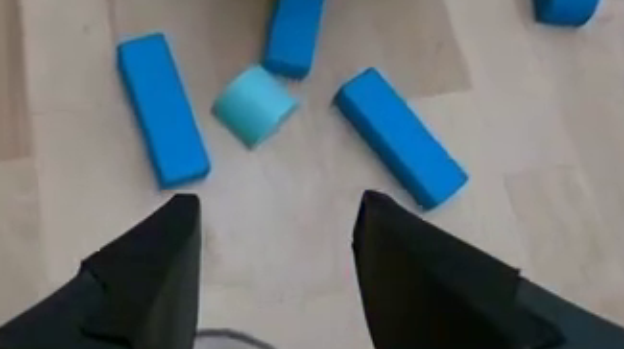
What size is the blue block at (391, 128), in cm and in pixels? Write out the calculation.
Actual span: about 7.4 cm
Endpoints: (351, 81), (449, 197)
Span in pixels = sqrt((449 - 351)^2 + (197 - 81)^2) = 152 px
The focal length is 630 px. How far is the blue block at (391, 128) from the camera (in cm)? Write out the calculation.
Distance = focal length * actual span / span in pixels = 630 * 7.4 / 152 = 30.7 cm
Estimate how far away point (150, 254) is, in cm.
7.9
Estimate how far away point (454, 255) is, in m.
0.081
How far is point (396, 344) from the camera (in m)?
0.087
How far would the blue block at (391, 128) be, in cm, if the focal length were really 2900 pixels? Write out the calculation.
Distance = focal length * actual span / span in pixels = 2900 * 7.4 / 152 = 141.2 cm
